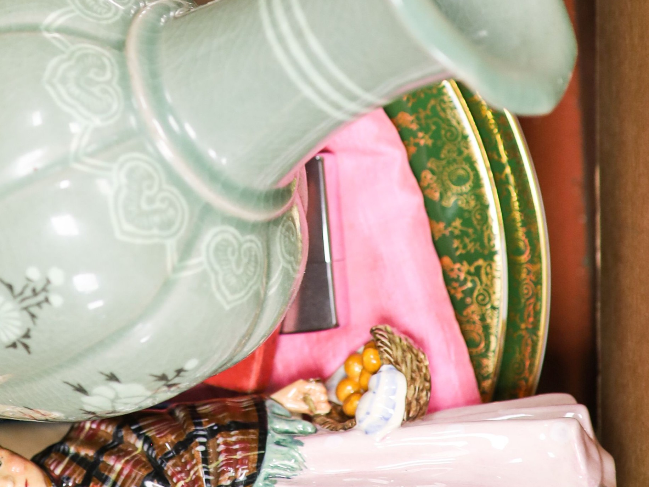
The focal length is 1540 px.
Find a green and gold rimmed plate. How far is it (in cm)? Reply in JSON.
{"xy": [461, 217], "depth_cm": 55.1}
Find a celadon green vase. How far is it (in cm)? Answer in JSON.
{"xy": [105, 177], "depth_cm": 41.5}
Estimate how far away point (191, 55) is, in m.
0.42
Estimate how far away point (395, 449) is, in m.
0.52
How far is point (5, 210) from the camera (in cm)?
41.9
